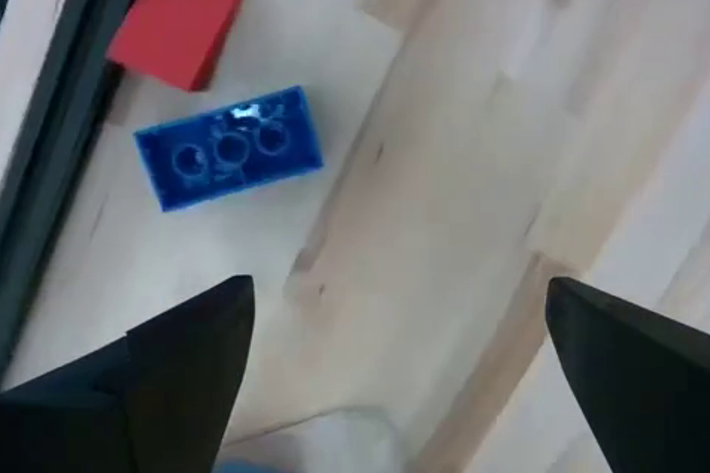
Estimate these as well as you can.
Prompt: Would you say the blue block at pixel (228, 163) is narrower than 0.016 m? Reply YES or NO.
Response: NO

Prompt: To be placed on the blue block at pixel (228, 163), does the red block at pixel (185, 11) have to go down or up in the frame?
Response: down

Prompt: Horizontally speaking, does the blue block at pixel (228, 163) need to move left or right to be in the middle of the image?
Response: right

